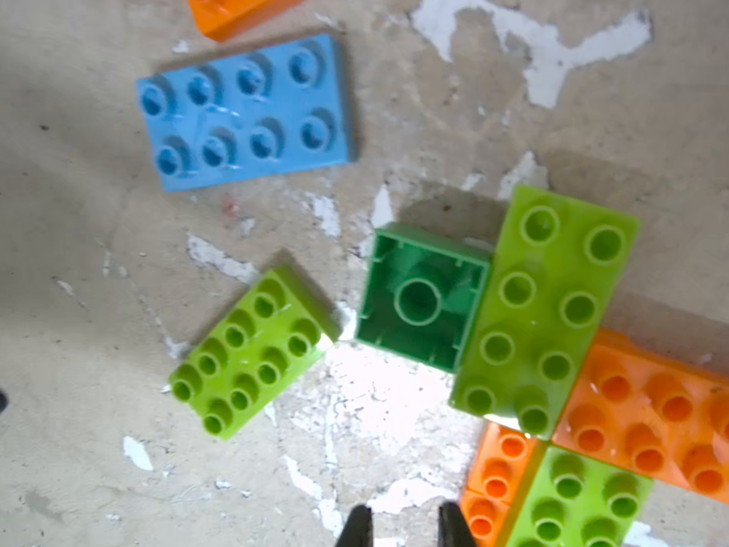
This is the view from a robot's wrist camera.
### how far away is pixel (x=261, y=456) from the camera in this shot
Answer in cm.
~16.4cm

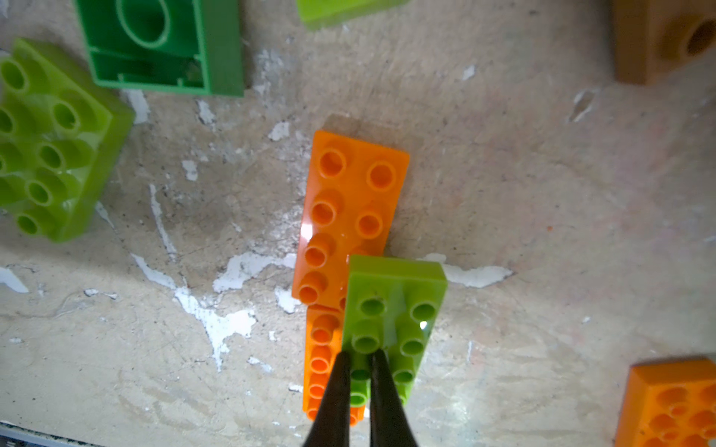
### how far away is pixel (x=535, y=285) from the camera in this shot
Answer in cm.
~10.5cm

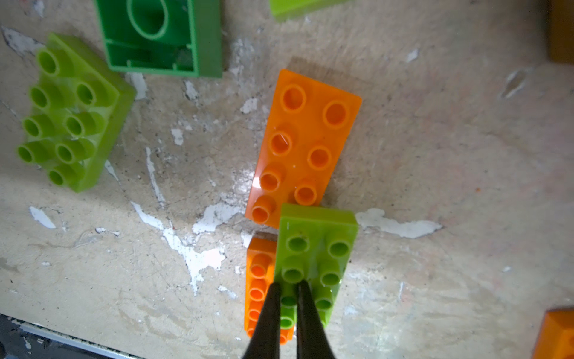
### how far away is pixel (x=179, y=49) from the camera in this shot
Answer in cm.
~7.8cm

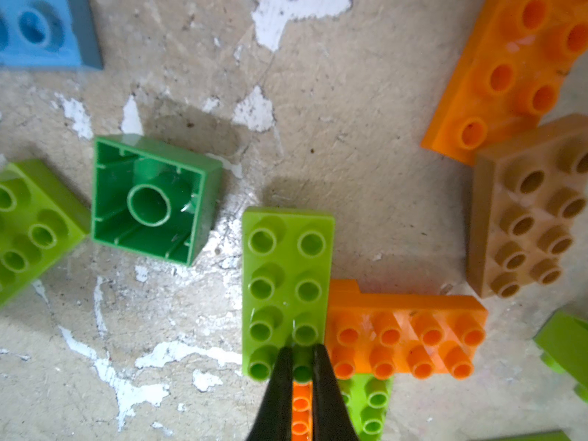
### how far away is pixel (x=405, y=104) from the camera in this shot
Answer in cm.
~8.9cm

